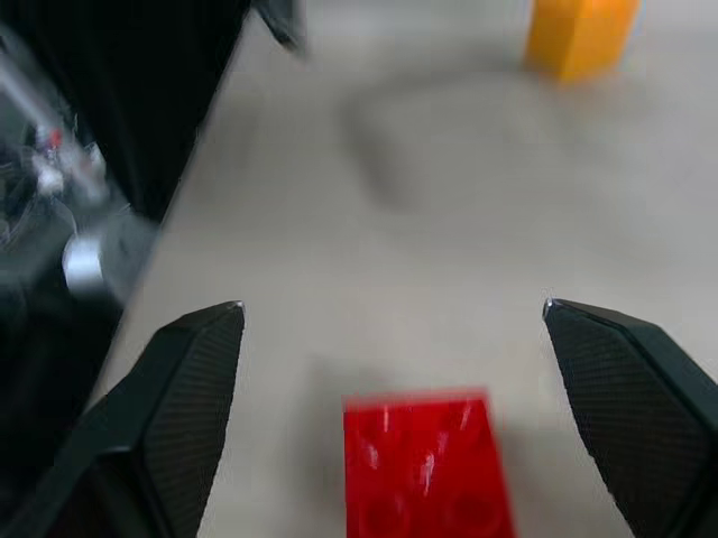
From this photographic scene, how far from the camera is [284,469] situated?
9.9cm

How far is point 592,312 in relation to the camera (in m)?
0.087

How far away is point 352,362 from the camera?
13.7 cm

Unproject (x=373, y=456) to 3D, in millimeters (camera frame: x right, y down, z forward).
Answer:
(4, 40, 94)

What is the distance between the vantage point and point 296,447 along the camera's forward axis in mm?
106

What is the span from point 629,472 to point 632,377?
1.6cm

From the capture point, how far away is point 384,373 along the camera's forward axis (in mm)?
133

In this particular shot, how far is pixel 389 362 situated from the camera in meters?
0.136

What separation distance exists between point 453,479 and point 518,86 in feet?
0.649

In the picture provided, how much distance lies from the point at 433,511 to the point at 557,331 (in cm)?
4.6

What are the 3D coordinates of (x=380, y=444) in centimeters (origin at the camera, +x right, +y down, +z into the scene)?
(0.6, 3.8, 9.5)

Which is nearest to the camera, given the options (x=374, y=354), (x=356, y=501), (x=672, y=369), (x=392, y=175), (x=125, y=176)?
(x=672, y=369)

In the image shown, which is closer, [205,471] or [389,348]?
[205,471]

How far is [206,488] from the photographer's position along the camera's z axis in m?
0.076

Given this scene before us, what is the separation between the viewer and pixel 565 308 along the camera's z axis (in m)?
0.094

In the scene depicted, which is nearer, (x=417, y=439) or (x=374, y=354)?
(x=417, y=439)

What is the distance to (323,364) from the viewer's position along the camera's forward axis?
0.136 m

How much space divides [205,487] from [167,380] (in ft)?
0.079

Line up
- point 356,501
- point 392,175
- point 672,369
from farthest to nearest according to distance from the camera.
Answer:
point 392,175, point 356,501, point 672,369

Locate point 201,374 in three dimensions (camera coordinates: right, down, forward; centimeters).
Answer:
(-2.6, 1.8, 7.4)

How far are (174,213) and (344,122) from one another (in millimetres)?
93

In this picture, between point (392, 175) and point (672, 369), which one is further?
point (392, 175)

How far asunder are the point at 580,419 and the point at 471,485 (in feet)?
0.083
